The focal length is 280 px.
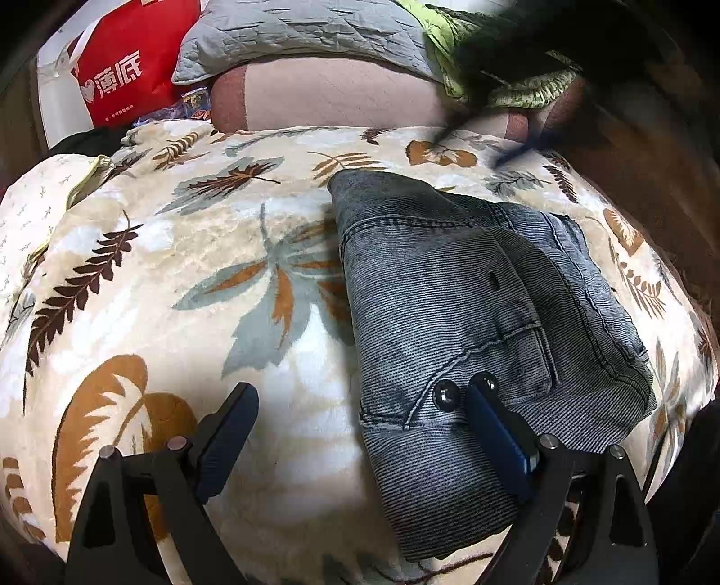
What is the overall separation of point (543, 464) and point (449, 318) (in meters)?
0.073

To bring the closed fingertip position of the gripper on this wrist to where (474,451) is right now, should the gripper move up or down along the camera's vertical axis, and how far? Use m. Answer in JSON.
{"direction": "down", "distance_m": 0.021}

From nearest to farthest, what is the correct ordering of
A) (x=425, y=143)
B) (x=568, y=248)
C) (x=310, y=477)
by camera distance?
(x=310, y=477)
(x=568, y=248)
(x=425, y=143)

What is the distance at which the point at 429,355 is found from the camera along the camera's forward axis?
10.8 centimetres

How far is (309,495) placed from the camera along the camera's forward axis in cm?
9.9

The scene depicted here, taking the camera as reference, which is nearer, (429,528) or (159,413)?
(429,528)

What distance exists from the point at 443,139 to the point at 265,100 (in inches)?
14.79

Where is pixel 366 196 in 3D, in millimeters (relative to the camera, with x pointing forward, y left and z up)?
(169, -5, 73)

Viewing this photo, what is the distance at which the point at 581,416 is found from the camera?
3.51 inches

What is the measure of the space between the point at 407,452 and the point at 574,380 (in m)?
0.087

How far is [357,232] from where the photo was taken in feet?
0.499

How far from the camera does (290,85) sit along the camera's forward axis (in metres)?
0.425

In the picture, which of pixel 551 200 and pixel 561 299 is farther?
pixel 551 200

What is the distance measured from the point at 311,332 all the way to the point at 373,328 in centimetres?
5.0

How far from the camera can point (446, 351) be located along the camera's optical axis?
109 millimetres

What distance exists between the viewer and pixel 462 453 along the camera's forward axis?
92 mm

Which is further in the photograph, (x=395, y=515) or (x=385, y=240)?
(x=385, y=240)

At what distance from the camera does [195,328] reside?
0.490 ft

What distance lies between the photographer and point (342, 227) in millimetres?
162

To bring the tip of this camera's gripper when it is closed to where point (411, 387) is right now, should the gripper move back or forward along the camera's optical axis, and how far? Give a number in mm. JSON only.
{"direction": "back", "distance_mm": 26}

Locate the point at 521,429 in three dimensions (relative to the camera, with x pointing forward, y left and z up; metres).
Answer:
(0.071, -0.052, -0.038)

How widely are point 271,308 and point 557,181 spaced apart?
542 mm

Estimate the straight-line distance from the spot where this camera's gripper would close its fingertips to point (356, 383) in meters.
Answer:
0.008

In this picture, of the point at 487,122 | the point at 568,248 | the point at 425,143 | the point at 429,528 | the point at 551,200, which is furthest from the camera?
the point at 487,122

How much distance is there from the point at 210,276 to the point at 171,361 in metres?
0.071

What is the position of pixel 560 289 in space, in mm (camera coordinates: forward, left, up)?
(124, -112, 11)

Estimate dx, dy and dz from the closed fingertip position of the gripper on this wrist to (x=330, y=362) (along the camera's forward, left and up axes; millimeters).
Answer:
(14, 15, 6)
